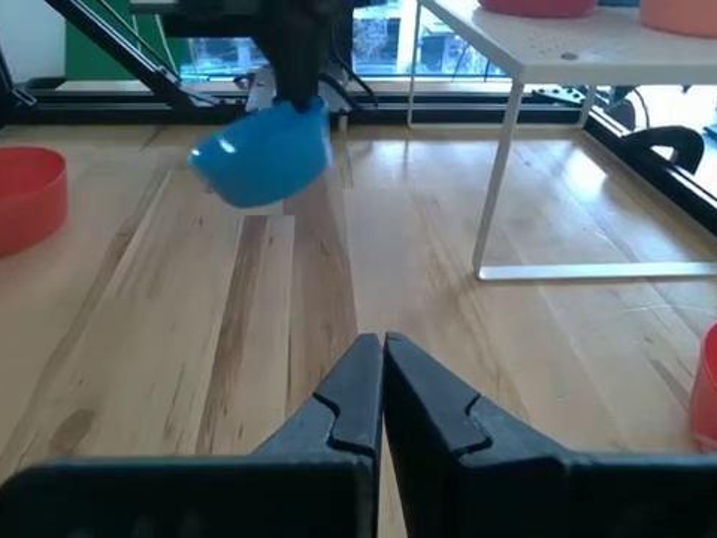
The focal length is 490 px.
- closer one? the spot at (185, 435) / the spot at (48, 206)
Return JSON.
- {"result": "spot at (185, 435)"}
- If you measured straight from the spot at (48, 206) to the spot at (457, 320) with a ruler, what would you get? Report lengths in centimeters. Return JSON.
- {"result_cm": 32.7}
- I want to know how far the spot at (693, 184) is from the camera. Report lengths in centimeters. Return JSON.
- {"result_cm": 46.8}
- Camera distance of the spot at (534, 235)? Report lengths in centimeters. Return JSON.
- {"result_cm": 41.7}
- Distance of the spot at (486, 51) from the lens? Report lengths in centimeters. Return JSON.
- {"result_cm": 31.6}
